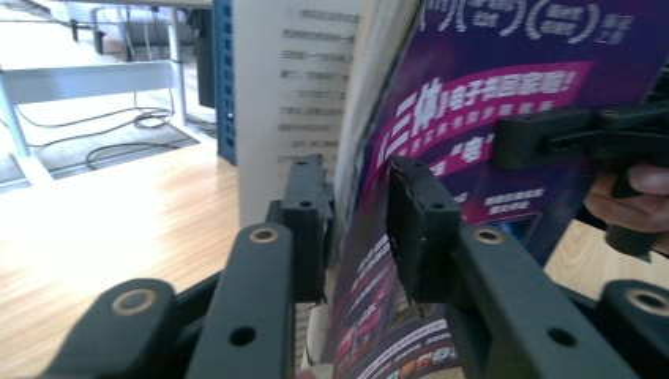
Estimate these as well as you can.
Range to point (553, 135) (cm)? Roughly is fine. Approx. 15 centimetres.
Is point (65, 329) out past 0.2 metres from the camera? Yes.
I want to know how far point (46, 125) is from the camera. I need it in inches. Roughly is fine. Approx. 70 inches.
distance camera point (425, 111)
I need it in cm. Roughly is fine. Approx. 13 centimetres.
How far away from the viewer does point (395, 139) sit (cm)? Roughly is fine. Approx. 12 centimetres.
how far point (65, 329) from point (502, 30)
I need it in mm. Approx. 320 millimetres.
